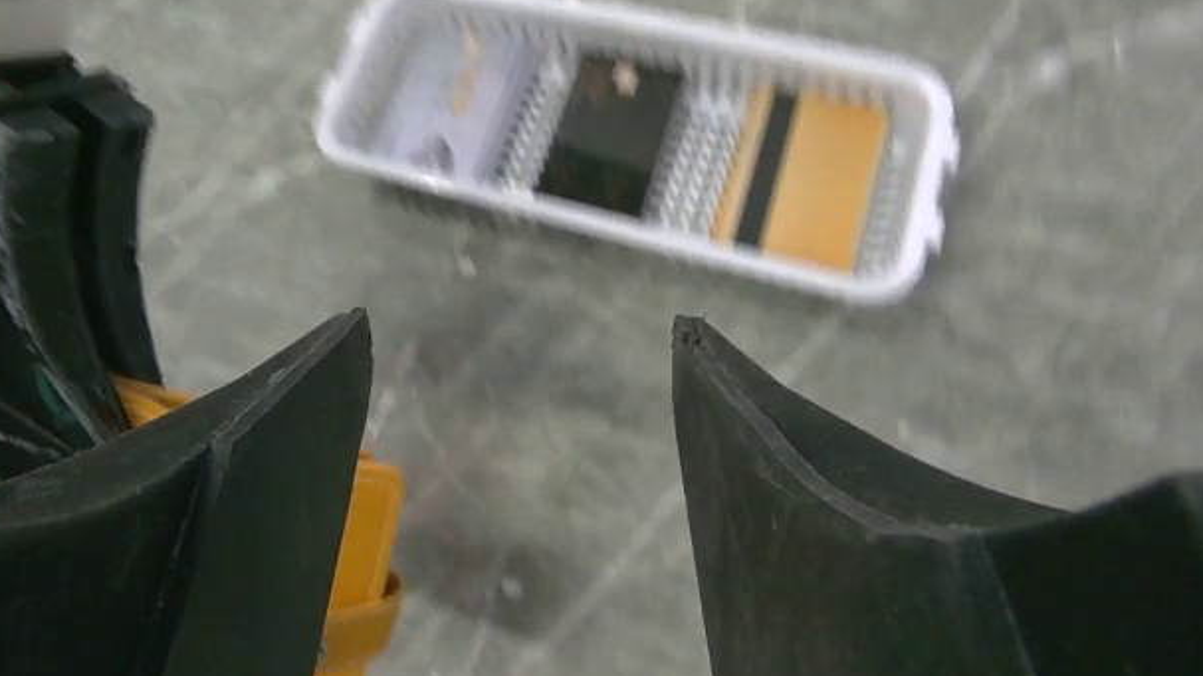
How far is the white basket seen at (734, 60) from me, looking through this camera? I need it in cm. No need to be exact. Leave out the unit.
39
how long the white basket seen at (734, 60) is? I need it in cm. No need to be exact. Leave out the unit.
27
